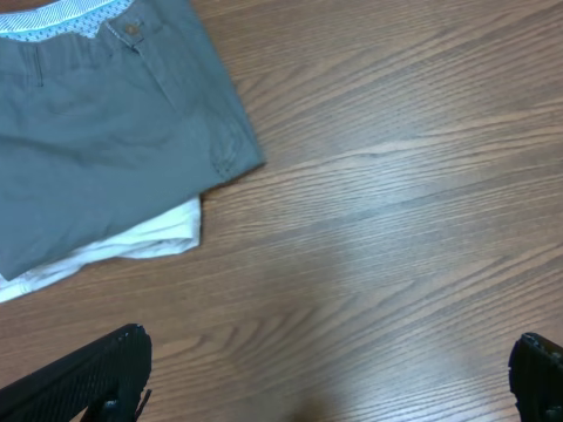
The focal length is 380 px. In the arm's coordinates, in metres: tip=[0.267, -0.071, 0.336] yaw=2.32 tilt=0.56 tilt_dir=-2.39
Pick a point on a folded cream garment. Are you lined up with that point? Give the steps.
Folded cream garment: pixel (133, 240)
Spot straight below the gripper: (332, 273)
Error right in the image ≈ -0.209 m
Error up in the image ≈ 0.033 m
Image right, in the arm's axes = (cos(yaw), sin(yaw)) = (cos(2.32), sin(2.32)) = (-0.681, 0.732)
Image up, in the arm's axes = (-sin(yaw), cos(yaw)) = (-0.732, -0.681)
Move = error right × image right + error up × image up = -0.209 × (-0.681, 0.732) + 0.033 × (-0.732, -0.681) = (0.118, -0.175) m
Goal = tip + move = (0.267, -0.071) + (0.118, -0.175) = (0.385, -0.246) m
Length of the move = √(0.118² + (-0.175)²) = 0.211 m
Lined up (within 0.02 m)? 0.211 ≥ 0.02, so no
